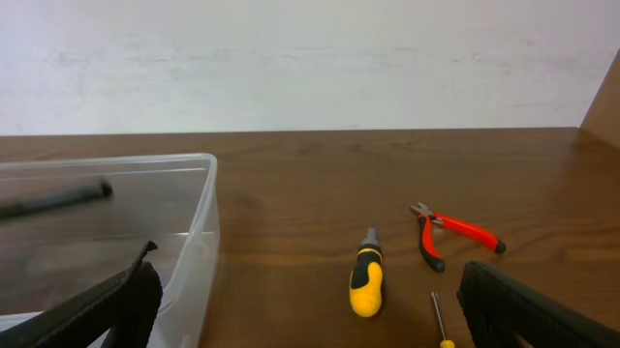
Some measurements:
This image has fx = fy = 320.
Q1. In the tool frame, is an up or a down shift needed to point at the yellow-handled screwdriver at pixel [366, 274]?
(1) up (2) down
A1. (2) down

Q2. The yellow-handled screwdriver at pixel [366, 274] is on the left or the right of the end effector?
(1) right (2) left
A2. (1) right

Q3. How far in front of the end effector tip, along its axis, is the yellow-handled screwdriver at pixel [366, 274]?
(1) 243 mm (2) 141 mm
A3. (2) 141 mm

